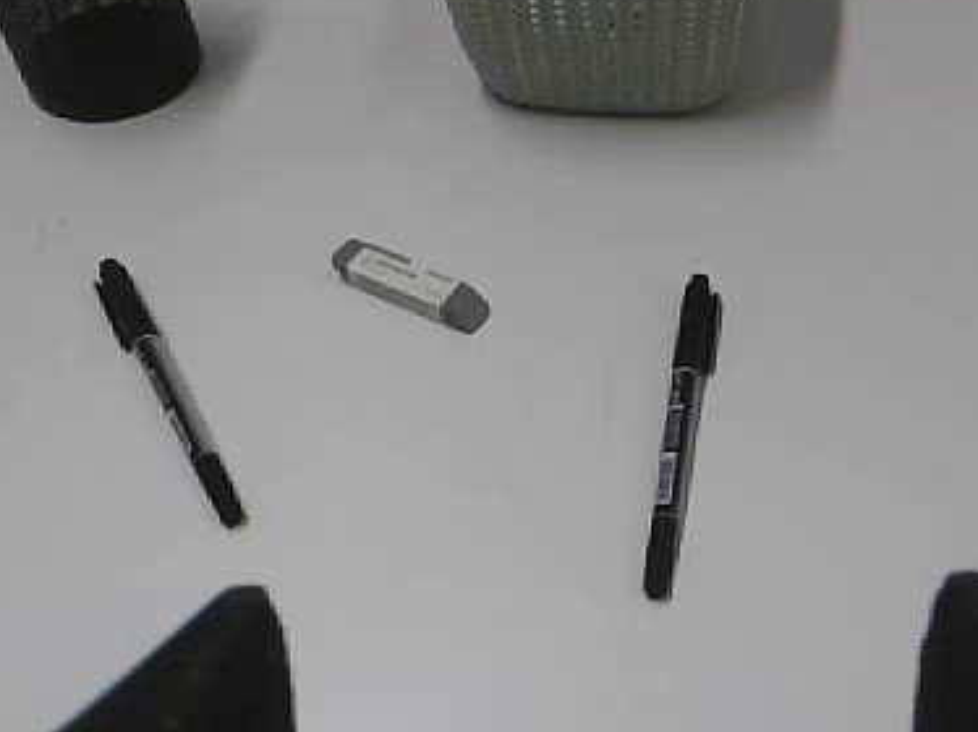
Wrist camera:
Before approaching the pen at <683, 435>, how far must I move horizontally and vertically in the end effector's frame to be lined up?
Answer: right: 3.0 centimeters; down: 11.3 centimeters
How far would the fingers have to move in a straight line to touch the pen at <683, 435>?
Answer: 31.6 centimeters
